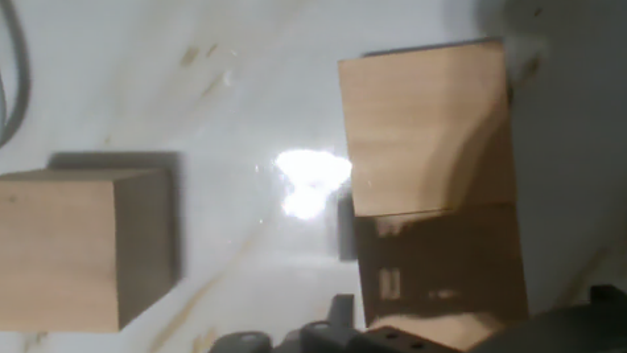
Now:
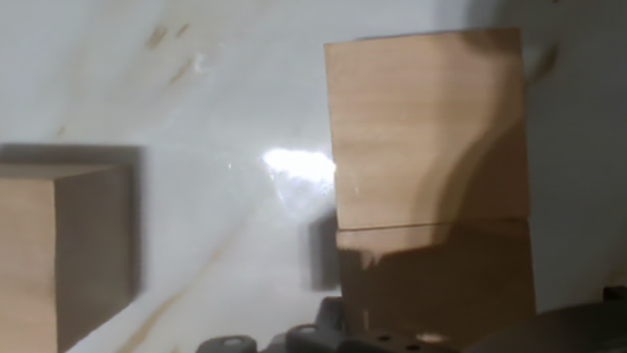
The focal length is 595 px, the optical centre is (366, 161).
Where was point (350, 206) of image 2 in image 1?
[365, 197]
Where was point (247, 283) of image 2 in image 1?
[274, 269]
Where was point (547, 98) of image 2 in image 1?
[533, 99]
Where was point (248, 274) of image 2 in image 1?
[275, 261]
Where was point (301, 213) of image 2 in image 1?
[319, 205]
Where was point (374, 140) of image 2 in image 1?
[382, 140]
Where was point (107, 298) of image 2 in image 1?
[154, 283]
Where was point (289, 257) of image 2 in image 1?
[310, 245]
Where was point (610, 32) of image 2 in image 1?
[586, 40]
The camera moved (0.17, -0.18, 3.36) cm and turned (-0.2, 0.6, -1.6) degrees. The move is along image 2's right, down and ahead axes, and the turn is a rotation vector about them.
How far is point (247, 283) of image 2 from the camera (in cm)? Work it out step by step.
In image 1: (274, 269)
Lens distortion: small
With the camera's turn undone = (274, 269) rotated by (0.2, -0.6, 1.6) degrees = (265, 264)
Disparity in y = 264 - 283 = -19 px
Pixels from centre = 264 - 161 = 103 px
Depth = (focal length × move down - pixels from centre × move ahead) / disparity = (595 × (-0.18) - 103 × 3.36) / (-19) = (-107.1 - 346.08) / (-19) = -453.18 / (-19) = 23.9 cm
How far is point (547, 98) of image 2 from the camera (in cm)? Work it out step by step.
In image 1: (533, 99)
Lens distortion: small
With the camera's turn undone = (533, 99) rotated by (0.2, -0.6, 1.6) degrees = (528, 102)
Disparity in x = 528 - 547 = -19 px
Pixels from centre = 528 - 366 = 162 px
Depth = (focal length × move right - pixels from centre × move ahead) / disparity = (595 × 0.17 - 162 × 3.36) / (-19) = (101.15 - 544.32) / (-19) = -443.17 / (-19) = 23.3 cm
